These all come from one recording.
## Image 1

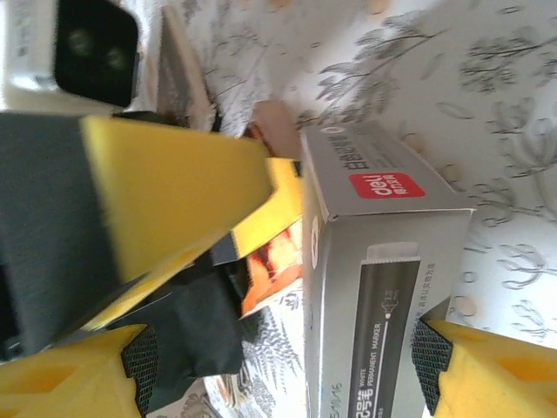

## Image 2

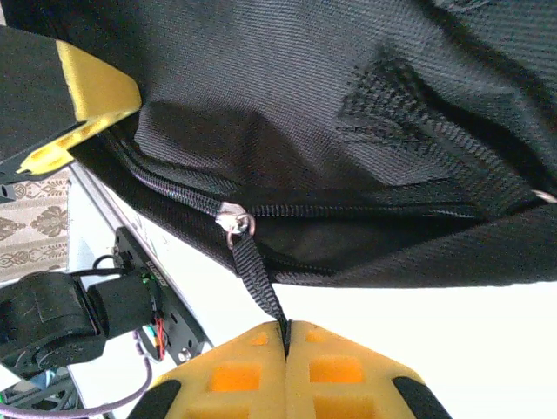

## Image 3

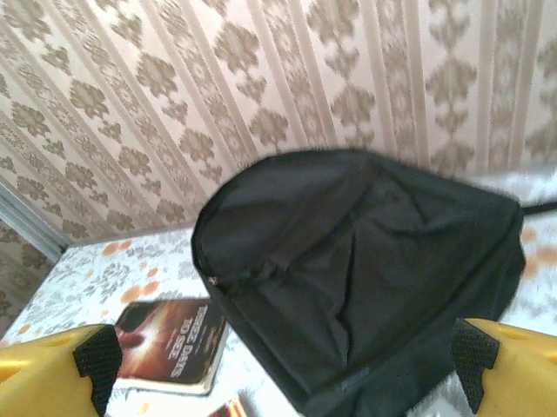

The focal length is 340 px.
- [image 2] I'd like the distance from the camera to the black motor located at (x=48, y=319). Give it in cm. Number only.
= 30
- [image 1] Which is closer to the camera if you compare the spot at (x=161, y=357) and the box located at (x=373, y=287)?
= box located at (x=373, y=287)
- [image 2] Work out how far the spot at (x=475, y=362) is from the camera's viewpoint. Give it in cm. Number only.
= 17
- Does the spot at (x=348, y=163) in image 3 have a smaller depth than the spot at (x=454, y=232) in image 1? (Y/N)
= N.
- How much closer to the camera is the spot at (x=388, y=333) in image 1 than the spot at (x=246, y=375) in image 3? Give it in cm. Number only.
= 35
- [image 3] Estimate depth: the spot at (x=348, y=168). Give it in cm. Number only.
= 51
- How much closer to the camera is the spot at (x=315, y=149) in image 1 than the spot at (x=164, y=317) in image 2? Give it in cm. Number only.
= 26
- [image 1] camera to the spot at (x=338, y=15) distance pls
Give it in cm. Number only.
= 16
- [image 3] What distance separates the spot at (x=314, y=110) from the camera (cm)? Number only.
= 54
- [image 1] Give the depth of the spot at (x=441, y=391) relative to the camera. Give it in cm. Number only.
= 8
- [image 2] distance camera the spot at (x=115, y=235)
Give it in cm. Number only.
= 45
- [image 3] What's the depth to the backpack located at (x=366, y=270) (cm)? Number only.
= 38
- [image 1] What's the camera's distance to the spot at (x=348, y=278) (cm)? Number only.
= 8
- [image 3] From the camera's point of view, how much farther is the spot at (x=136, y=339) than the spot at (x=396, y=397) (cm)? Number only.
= 18
